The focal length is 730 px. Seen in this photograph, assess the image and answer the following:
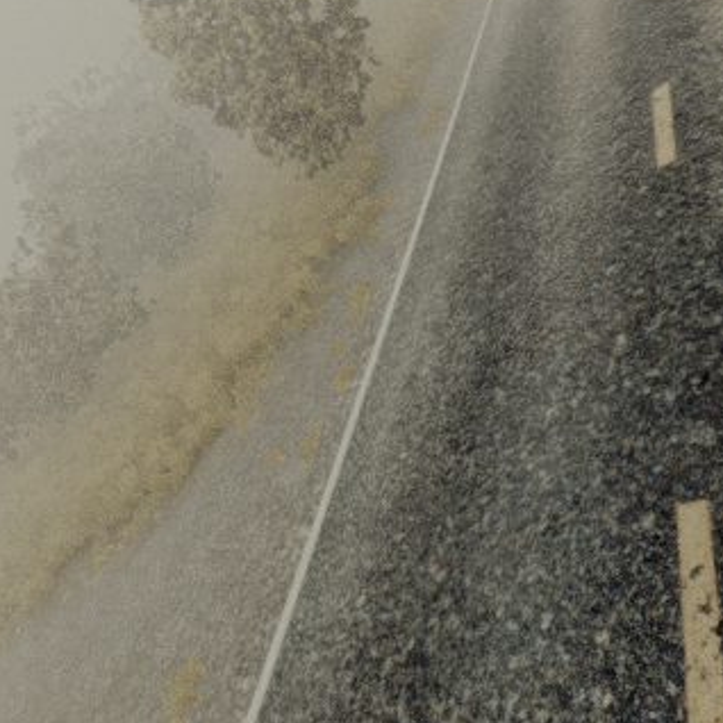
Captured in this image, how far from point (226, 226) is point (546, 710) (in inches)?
728

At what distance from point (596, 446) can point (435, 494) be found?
144cm

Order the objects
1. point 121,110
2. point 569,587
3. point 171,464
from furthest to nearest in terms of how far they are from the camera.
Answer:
point 121,110 > point 171,464 > point 569,587

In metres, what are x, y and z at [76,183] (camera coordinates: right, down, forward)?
(-9.53, -6.00, 23.19)

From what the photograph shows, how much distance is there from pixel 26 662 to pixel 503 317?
29.9 ft

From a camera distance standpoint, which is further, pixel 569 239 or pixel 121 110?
pixel 121 110

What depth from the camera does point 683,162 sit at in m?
6.26

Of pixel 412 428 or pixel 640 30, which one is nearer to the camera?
pixel 412 428

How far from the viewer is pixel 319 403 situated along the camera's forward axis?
9098mm

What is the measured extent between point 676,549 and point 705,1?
6.64 metres

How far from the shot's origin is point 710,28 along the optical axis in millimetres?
7442

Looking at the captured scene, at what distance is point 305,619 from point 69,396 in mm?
13573

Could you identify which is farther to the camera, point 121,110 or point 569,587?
point 121,110

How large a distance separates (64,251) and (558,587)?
53.8 ft

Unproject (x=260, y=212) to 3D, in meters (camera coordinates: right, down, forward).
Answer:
(-2.58, -3.81, 17.87)

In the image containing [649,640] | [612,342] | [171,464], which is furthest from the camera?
[171,464]

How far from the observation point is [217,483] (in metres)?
9.81

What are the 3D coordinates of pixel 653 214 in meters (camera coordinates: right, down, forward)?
(2.40, -1.25, 6.09)

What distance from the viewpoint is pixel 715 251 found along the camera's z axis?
5290 millimetres

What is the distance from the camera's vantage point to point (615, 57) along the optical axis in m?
8.68

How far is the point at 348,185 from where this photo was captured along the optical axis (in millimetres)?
13560

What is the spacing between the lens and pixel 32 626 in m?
11.9

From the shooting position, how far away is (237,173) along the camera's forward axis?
87.8ft
